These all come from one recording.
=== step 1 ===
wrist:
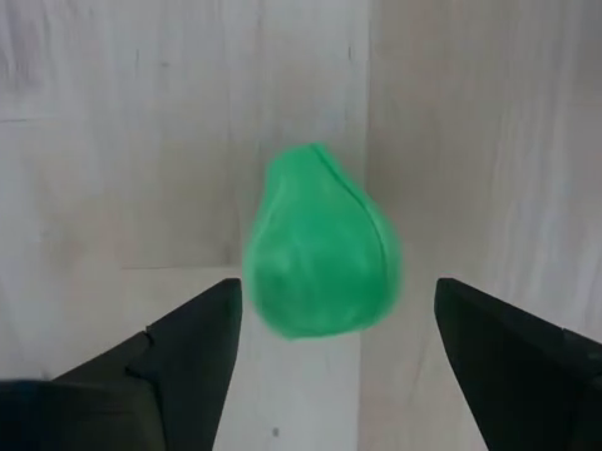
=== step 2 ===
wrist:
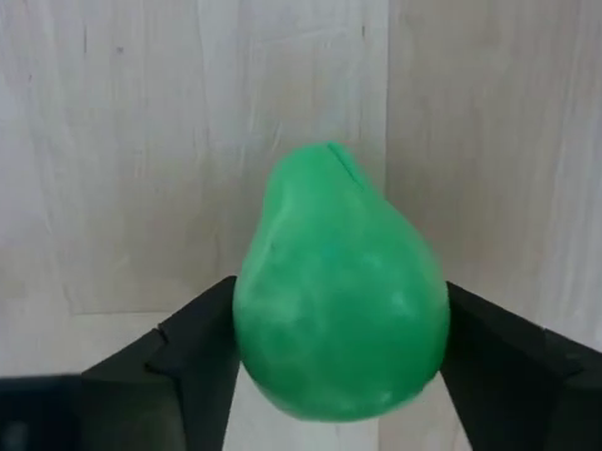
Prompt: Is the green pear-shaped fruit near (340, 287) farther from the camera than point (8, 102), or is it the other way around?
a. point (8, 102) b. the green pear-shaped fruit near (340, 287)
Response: a. point (8, 102)

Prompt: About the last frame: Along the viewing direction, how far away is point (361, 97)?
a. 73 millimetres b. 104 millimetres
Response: b. 104 millimetres

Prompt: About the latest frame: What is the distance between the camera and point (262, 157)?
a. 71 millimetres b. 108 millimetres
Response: b. 108 millimetres

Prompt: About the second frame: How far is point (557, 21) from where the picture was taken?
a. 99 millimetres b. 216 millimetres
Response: a. 99 millimetres

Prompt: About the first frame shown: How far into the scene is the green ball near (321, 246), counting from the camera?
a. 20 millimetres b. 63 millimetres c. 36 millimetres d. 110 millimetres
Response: d. 110 millimetres

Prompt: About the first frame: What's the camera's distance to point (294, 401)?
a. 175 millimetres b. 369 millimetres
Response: a. 175 millimetres

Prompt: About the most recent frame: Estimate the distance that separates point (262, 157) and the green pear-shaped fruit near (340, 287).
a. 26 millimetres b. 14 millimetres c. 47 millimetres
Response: c. 47 millimetres

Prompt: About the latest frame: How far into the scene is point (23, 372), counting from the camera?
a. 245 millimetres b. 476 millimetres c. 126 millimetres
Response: c. 126 millimetres

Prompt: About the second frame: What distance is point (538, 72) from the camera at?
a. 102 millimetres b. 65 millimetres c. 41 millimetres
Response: a. 102 millimetres

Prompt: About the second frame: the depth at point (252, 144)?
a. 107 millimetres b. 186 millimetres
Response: a. 107 millimetres

